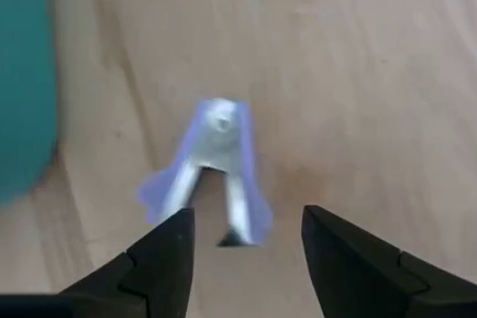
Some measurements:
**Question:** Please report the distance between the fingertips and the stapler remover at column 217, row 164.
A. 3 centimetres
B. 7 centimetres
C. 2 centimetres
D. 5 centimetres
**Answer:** A

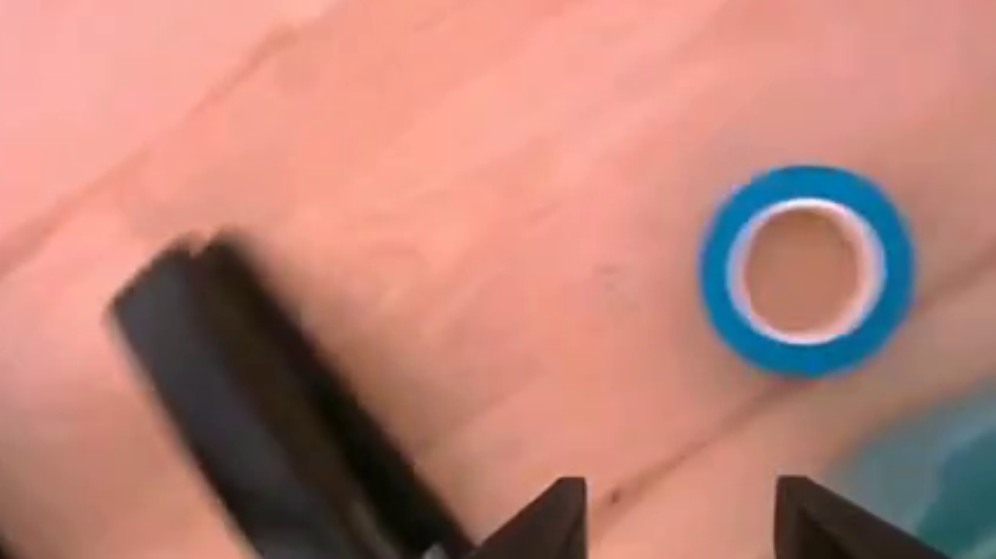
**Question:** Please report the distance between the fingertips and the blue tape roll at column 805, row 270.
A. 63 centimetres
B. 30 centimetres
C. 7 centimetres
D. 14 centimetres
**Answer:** D

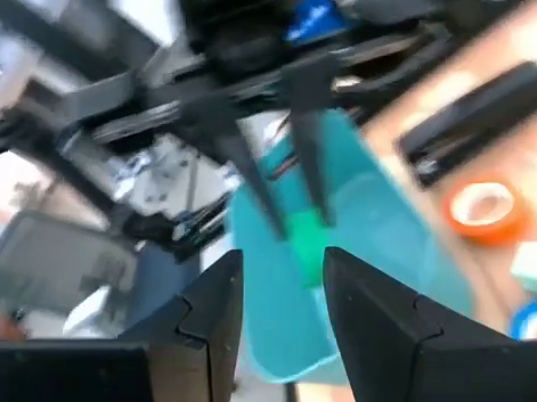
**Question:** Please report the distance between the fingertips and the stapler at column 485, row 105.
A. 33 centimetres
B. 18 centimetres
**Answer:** A

